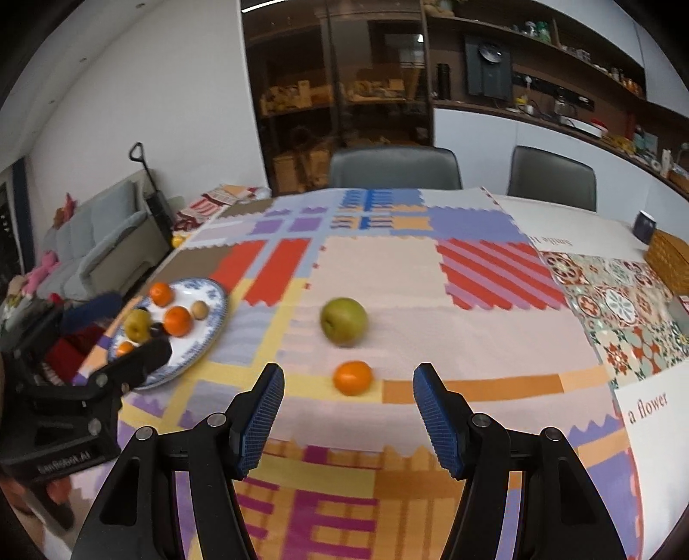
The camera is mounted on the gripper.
### What distance is the small round orange located at (x=352, y=378) from the camera at?
A. 8.4 centimetres
B. 13.6 centimetres
C. 22.0 centimetres
C

### What depth does the camera see the apple located at (x=343, y=315) at?
A. 8.9 centimetres
B. 25.5 centimetres
C. 15.0 centimetres
B

### Is the small round orange located at (x=352, y=378)'s width under 6 centimetres?
A. Yes
B. No
A

### Work out how far the plate located at (x=187, y=349) is from the camera's viewpoint.
A. 51.8 centimetres
B. 15.0 centimetres
C. 27.9 centimetres
C

### Can the hand, opened 10 centimetres, get around the apple located at (x=343, y=315)?
A. Yes
B. No
A

